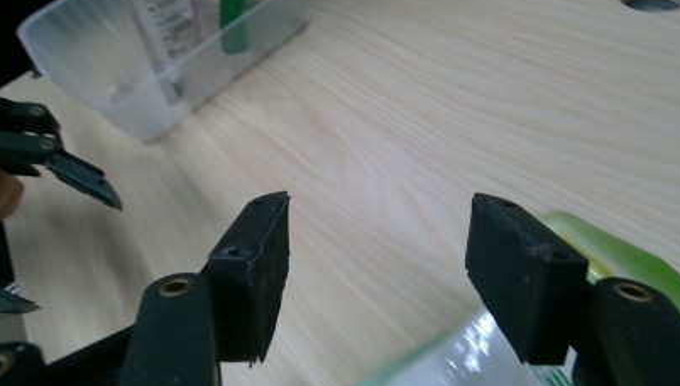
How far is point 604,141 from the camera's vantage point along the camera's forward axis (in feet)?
0.743

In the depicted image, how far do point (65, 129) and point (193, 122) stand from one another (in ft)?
0.559

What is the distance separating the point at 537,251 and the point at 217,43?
326 mm

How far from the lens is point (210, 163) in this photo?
1.016ft

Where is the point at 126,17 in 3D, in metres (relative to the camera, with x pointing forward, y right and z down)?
(0.387, -0.226, -0.185)

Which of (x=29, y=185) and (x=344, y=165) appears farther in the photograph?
(x=29, y=185)

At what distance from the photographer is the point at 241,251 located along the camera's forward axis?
7.0 cm

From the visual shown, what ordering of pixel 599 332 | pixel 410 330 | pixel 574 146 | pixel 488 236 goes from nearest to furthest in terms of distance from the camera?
pixel 599 332, pixel 488 236, pixel 410 330, pixel 574 146

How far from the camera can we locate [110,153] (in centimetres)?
35.4

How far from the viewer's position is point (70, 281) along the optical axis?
0.914 ft

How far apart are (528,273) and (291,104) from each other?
0.281 m

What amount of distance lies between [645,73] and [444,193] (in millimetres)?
163

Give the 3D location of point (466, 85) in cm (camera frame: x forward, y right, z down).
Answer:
(28.3, 9.7, -8.3)

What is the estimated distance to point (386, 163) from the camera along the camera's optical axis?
0.261 m

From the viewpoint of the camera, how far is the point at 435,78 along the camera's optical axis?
295 millimetres

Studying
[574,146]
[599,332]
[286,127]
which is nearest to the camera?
[599,332]

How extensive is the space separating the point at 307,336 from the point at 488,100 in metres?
0.205

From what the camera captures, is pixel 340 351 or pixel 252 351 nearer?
pixel 252 351

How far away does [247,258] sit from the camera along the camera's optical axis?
0.067 m

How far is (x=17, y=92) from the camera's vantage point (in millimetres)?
477

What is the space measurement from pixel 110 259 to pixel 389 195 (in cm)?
21.6

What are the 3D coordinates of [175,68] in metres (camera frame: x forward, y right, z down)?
(0.311, -0.140, -0.106)

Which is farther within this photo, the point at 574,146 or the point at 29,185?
the point at 29,185
